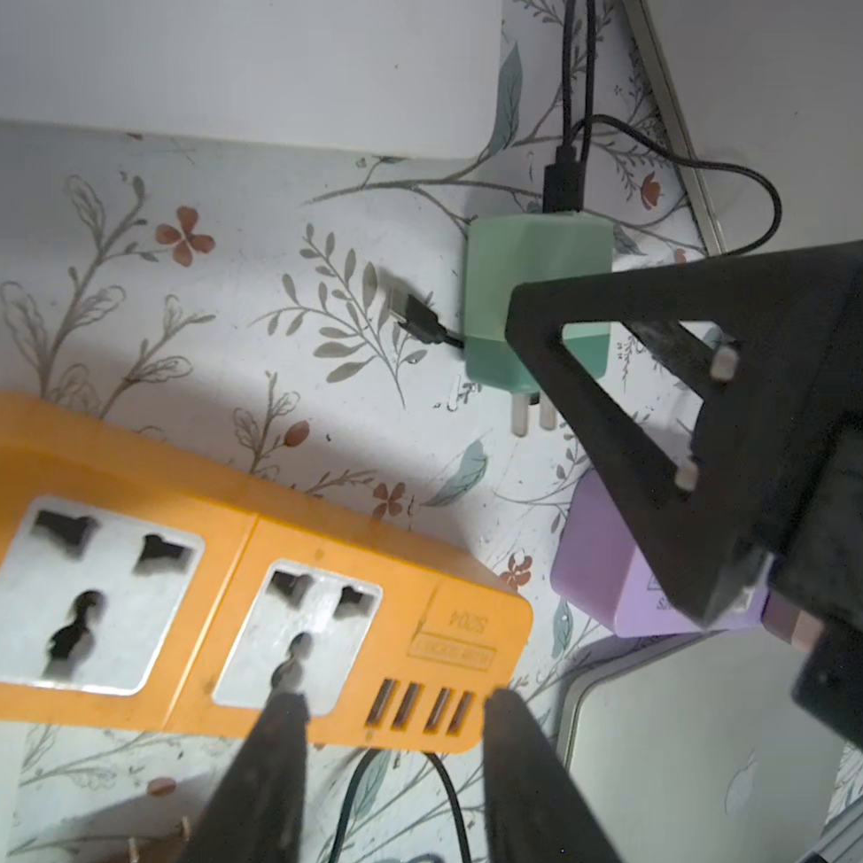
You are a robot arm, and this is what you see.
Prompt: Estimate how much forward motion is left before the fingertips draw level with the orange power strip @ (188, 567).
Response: 3.0 cm in the pointing direction.

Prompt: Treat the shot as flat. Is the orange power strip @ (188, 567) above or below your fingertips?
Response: In the shot, the orange power strip @ (188, 567) is above the fingertips.

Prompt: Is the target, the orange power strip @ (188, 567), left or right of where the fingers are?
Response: Left!

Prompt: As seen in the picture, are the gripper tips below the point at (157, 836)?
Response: No.

